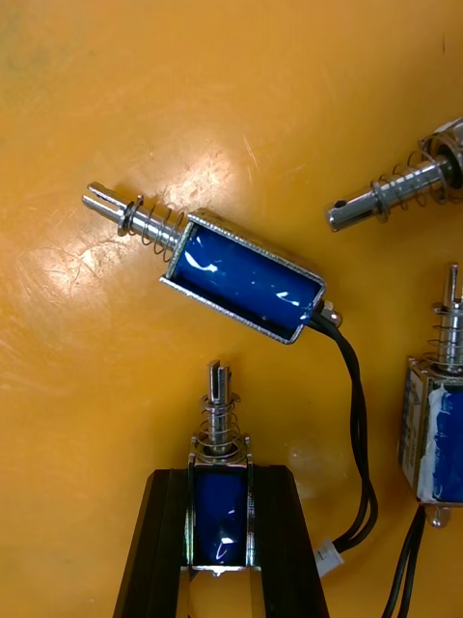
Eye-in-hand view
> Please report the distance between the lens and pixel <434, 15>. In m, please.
0.071 m, roughly.
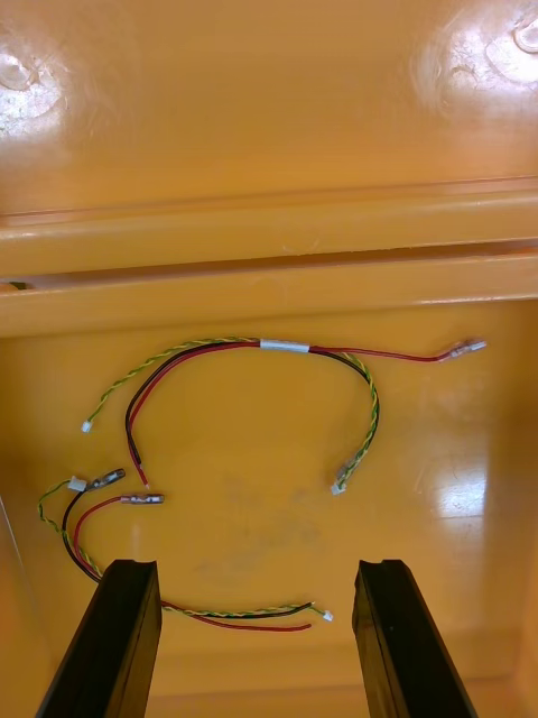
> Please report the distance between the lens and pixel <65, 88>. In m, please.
0.176 m, roughly.
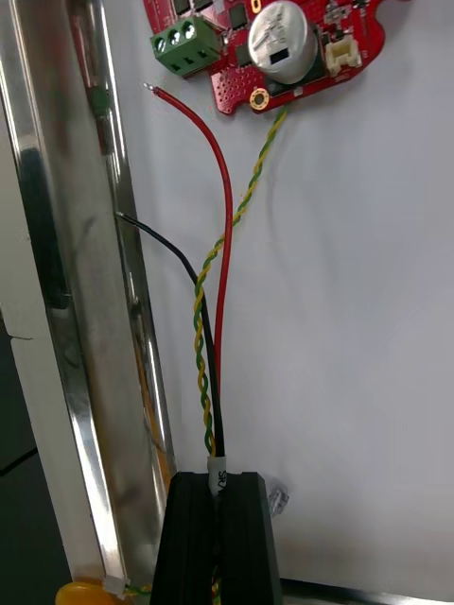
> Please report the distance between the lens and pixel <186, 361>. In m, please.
0.155 m, roughly.
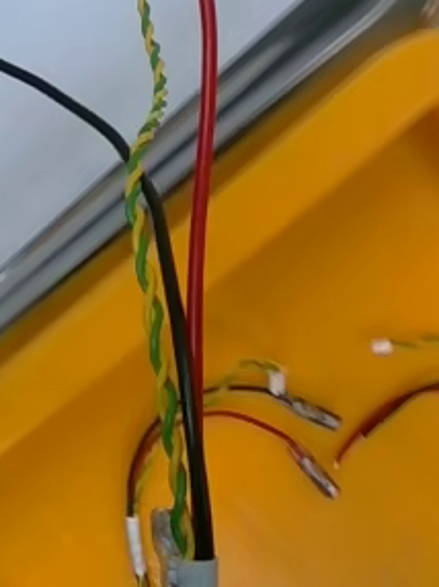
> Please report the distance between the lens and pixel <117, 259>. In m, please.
0.225 m, roughly.
